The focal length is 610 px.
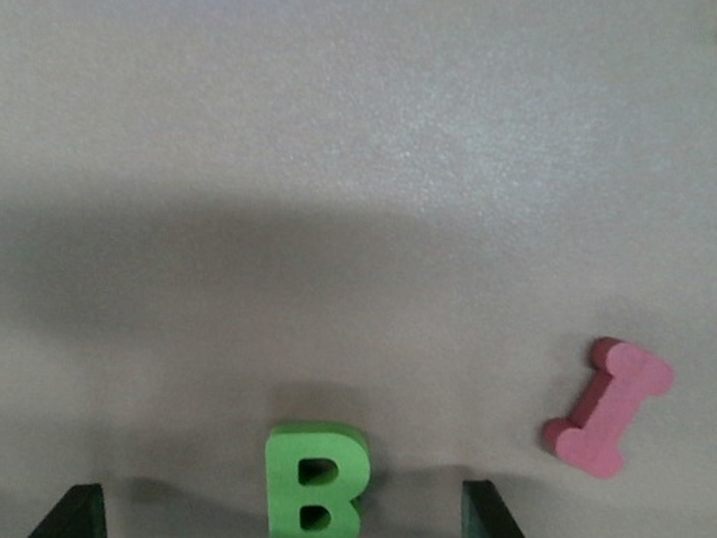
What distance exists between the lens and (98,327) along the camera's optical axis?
0.469 feet

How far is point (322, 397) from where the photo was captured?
0.486 ft

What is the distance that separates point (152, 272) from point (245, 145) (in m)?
0.037

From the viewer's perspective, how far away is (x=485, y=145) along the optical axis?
0.144 m

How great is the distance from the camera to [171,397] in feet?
0.479

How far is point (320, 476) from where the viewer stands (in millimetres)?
147

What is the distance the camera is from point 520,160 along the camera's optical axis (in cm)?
14.4

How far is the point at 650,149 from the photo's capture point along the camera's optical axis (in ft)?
0.479

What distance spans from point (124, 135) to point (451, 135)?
2.99 inches

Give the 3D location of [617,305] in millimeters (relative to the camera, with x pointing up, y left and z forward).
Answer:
(-9, -62, 150)

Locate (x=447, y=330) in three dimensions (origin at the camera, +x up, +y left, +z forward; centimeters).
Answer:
(-1.5, -2.1, 14.8)

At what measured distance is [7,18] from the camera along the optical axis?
0.440 ft

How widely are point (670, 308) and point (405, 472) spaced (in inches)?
2.99

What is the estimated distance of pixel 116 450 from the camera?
0.481ft

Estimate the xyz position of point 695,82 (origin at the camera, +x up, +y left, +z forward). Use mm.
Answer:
(43, -78, 145)

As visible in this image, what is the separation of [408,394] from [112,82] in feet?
0.334

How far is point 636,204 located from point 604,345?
34mm

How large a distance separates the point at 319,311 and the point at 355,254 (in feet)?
0.053
